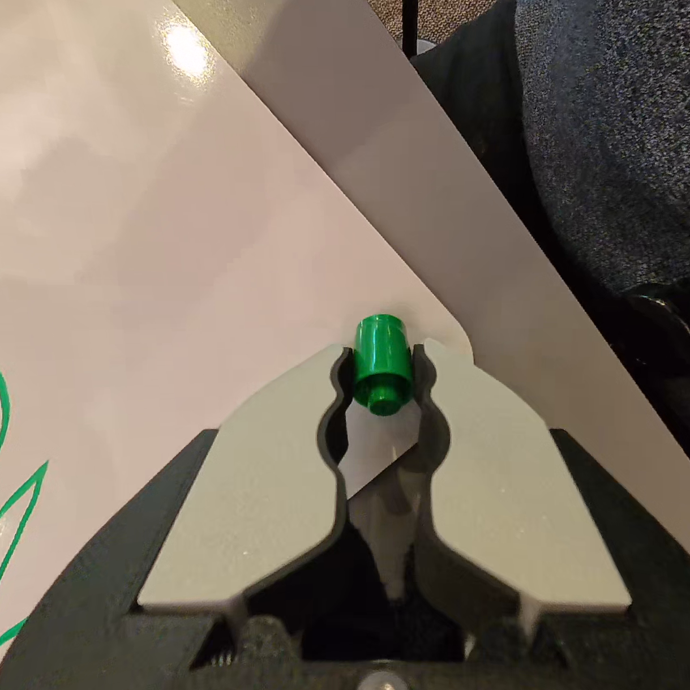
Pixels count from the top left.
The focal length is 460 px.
Distance of point x=504, y=96 from camera < 10 cm?
a: No
b: Yes
a: No
Distance of point x=279, y=571 from camera < 4.7 cm?
a: Yes
b: No
b: No
Distance of point x=389, y=428 from camera < 30 cm?
a: Yes
b: No
a: Yes
Distance of point x=353, y=184 from camera < 8.1 cm?
a: No
b: Yes
a: No
Distance of point x=222, y=126 from camera < 10 cm?
a: No
b: Yes
a: No
